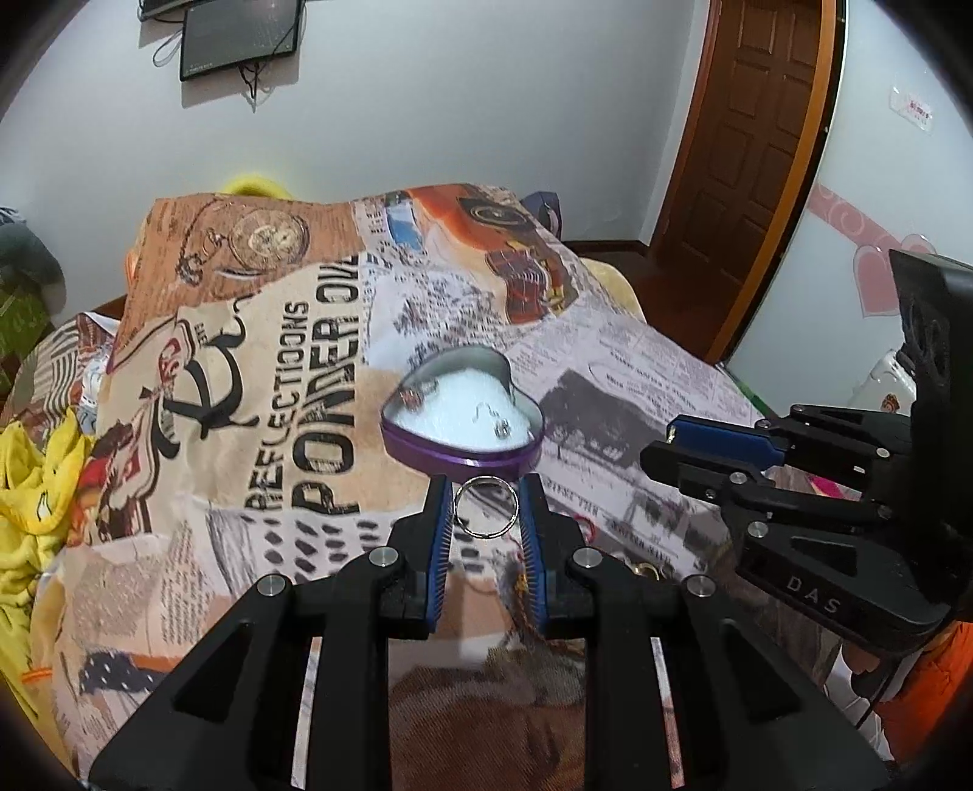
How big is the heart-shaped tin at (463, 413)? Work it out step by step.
Actual span ≈ 9.9 cm
Edges: (381, 416), (541, 411)
Apparent span = √((541 - 381)² + (416 - 411)²) = 160 px
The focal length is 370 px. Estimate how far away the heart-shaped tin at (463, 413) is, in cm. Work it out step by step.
Depth = focal length · actual span / apparent span = 370 · 9.9 / 160 = 22.9 cm
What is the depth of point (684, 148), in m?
1.506
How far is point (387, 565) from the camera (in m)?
0.074
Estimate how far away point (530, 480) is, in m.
0.115
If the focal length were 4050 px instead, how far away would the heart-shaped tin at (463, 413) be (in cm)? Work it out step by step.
Depth = focal length · actual span / apparent span = 4050 · 9.9 / 160 = 250.6 cm
